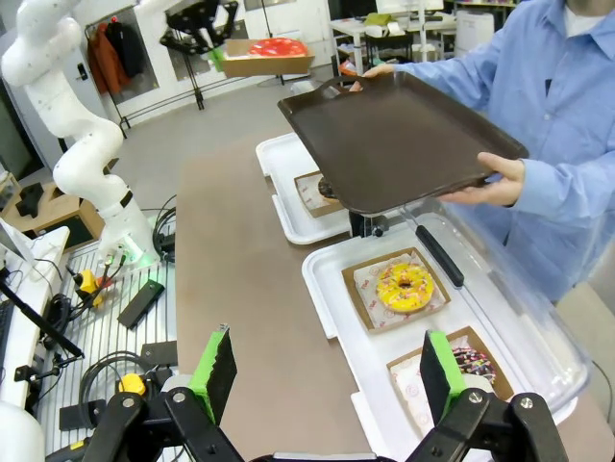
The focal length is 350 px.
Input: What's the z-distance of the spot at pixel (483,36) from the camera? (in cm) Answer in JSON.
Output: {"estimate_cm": 250.5}
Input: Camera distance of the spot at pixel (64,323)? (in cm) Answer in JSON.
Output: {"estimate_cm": 78.4}
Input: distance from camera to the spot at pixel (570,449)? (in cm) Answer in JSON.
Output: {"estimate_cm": 32.4}
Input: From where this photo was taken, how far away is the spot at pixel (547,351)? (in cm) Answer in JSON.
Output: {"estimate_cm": 42.7}
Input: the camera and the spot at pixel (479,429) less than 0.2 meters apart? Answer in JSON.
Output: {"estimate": true}
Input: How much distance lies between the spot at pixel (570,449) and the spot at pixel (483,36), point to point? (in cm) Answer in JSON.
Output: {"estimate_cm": 327.4}
